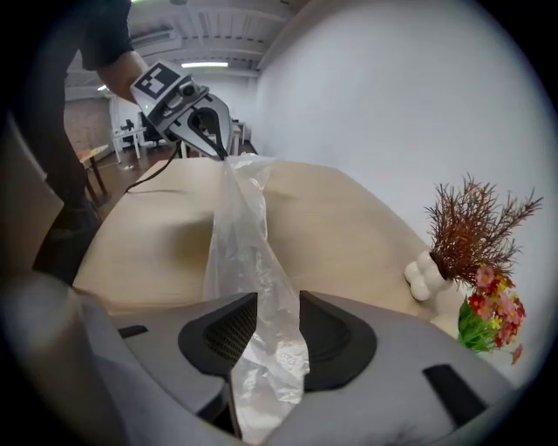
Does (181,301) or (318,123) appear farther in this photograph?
(318,123)

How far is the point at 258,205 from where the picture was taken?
0.327 m

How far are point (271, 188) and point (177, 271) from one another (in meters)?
0.333

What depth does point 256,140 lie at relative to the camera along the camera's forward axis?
2.873 metres

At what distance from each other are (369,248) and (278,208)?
0.825 ft

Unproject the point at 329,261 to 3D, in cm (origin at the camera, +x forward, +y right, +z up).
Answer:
(23.8, 9.3, -7.1)

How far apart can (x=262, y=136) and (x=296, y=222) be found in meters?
2.895

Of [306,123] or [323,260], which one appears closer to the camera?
[323,260]

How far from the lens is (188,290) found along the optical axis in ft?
0.490

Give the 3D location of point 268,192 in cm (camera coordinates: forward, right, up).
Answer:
(38.6, -3.8, 9.8)

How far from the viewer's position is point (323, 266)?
22.7 cm

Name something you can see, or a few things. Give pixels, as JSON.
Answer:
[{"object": "bag", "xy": [243, 244]}]

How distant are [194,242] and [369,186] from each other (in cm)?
84.9

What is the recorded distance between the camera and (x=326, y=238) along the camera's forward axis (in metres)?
0.286

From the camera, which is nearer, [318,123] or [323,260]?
[323,260]

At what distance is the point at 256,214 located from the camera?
0.297 metres

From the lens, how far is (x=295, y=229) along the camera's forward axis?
0.287 meters

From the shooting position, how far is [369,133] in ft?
1.953
